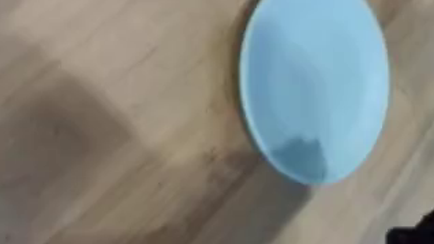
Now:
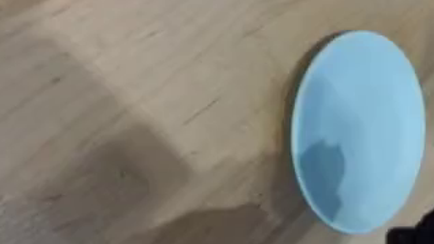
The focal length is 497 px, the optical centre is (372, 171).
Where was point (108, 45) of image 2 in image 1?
out of view
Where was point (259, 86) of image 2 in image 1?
[202, 35]
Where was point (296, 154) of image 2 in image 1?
[248, 105]
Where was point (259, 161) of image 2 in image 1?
[208, 113]
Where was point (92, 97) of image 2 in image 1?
[11, 51]
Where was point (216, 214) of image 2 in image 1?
[166, 170]
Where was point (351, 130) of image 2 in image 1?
[308, 77]
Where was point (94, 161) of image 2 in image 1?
[23, 119]
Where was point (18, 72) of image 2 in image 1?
out of view
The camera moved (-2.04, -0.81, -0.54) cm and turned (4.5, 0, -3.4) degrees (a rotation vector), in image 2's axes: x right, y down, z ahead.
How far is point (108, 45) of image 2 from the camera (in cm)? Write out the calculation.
In image 1: out of view, so can't triangulate
Estimated depth ≈ 17.9 cm
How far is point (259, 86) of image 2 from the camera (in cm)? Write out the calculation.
In image 1: (202, 35)
Lens distortion: small
Corrected for the turn = (202, 35) rotated by (-4.5, 0, 3.4) degrees = (212, 67)
Disparity in x = 212 - 259 = -47 px
Pixels from centre = 212 - 372 = -160 px
Depth = (focal length × move right - pixels from centre × move ahead) / disparity = (497 × (-2.04) - (-160) × (-0.54)) / (-47) = (-1013.88 - 86.4) / (-47) = -1100.28 / (-47) = 23.4 cm
